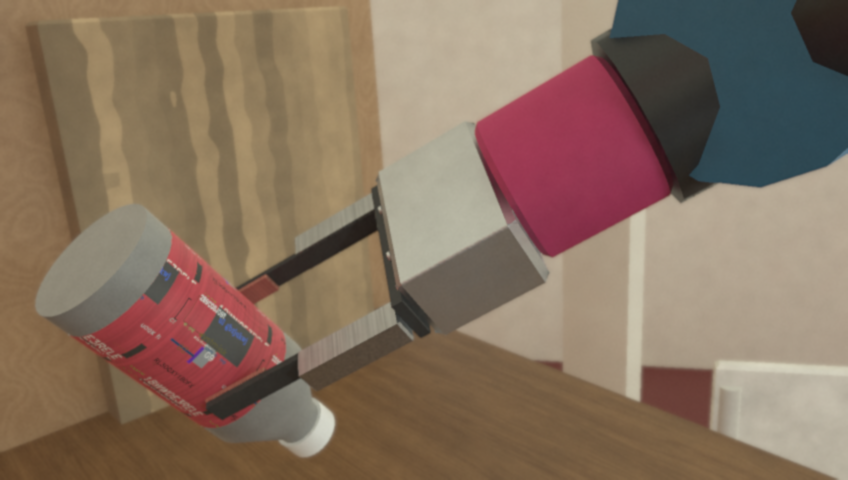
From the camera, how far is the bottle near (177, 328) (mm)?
The depth is 309mm.
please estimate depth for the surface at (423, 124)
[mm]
About 2687mm.
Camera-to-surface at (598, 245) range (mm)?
About 1089mm from the camera.
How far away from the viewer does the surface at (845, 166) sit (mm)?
2395mm, roughly.
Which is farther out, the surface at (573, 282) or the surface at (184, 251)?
The surface at (573, 282) is the farther one.
